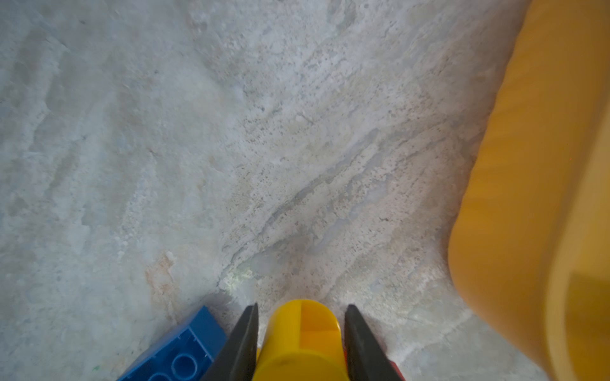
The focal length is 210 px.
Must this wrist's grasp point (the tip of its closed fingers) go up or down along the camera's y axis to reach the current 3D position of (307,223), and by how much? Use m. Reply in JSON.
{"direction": "up", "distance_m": 0.035}

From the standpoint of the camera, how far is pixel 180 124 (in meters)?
0.13

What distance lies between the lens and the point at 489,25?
0.13 m

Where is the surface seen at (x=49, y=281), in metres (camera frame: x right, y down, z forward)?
(-0.153, 0.049, 0.129)

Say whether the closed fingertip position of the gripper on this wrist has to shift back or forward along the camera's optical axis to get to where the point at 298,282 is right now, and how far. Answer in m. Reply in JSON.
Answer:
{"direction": "forward", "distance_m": 0.038}

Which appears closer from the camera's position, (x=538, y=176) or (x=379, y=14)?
(x=538, y=176)

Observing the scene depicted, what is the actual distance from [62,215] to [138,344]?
0.285 ft

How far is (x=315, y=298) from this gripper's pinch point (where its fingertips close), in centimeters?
4.1

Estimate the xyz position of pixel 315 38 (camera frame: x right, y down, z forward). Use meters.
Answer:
(0.009, -0.088, 0.128)

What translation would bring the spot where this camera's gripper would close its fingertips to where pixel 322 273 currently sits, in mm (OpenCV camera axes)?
(15, -5, 38)

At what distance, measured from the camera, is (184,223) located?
0.13 m

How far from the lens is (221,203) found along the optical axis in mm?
130

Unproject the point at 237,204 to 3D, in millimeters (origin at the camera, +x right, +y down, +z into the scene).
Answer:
(-38, 5, 130)

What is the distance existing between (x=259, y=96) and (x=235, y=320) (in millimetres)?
129

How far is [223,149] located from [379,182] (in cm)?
9.7

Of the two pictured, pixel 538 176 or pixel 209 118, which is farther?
pixel 209 118

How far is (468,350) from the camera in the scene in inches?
5.34

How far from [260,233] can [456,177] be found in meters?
0.13

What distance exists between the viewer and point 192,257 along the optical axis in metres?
0.13

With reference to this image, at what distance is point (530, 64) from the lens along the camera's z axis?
106mm

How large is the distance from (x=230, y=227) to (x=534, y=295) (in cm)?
13.5

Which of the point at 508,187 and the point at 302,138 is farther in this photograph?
the point at 302,138

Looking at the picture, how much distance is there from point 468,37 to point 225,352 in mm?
194

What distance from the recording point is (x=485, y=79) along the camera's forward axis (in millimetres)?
131

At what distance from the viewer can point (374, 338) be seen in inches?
2.53
